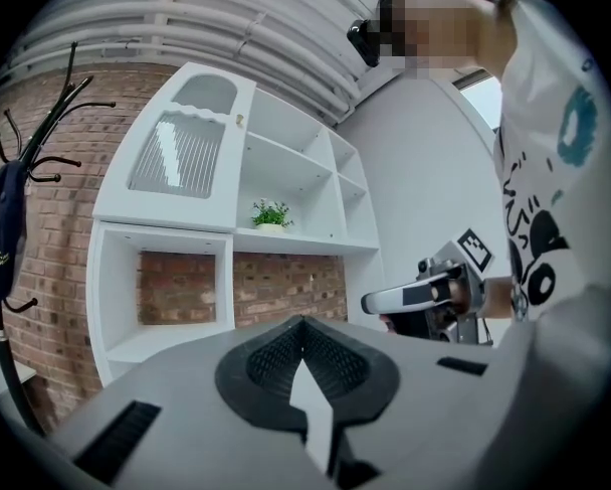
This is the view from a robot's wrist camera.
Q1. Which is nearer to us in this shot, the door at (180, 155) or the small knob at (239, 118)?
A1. the door

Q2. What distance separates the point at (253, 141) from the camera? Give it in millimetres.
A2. 417 mm

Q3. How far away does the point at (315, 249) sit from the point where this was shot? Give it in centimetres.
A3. 61.7 cm

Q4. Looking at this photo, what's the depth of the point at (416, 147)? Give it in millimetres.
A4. 829 mm

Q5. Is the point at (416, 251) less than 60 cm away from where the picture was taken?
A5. no

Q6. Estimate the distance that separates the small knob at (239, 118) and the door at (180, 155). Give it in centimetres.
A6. 20.1 cm

